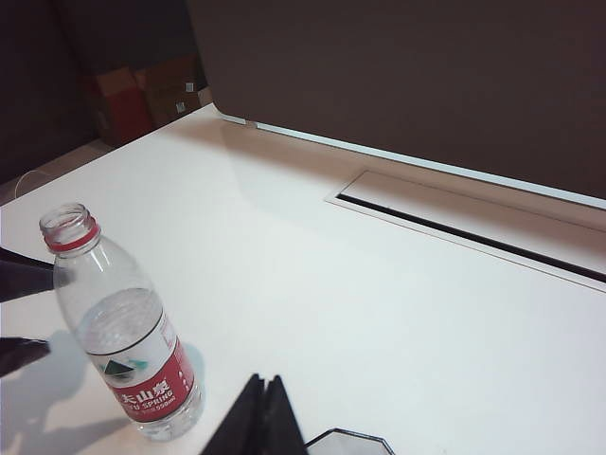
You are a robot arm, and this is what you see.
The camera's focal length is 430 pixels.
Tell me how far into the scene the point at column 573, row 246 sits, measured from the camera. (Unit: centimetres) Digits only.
52.6
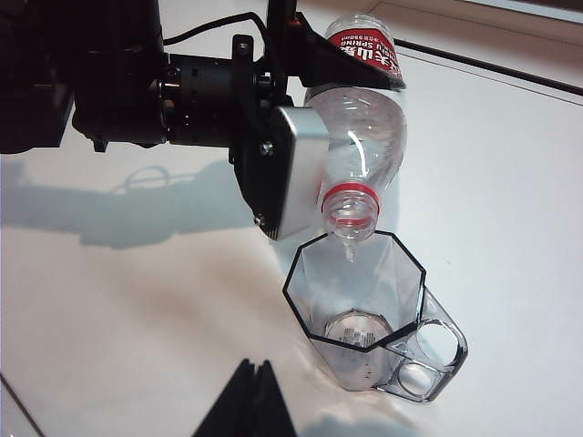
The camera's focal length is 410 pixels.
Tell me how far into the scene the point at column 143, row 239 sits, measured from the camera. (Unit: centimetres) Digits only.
40.5
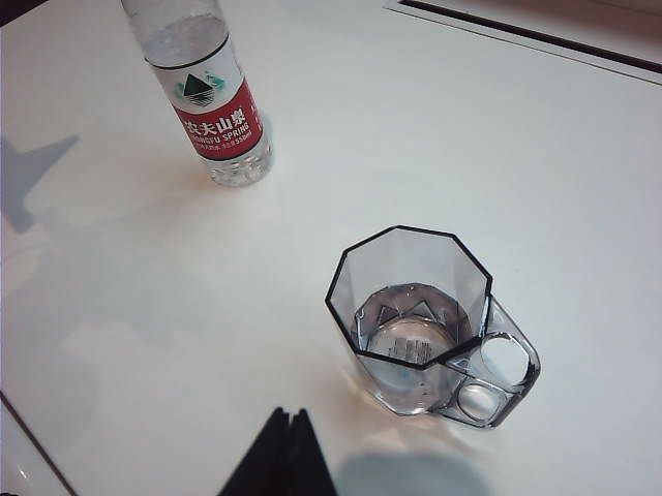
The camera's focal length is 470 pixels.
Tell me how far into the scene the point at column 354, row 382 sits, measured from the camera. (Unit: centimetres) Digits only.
31.0
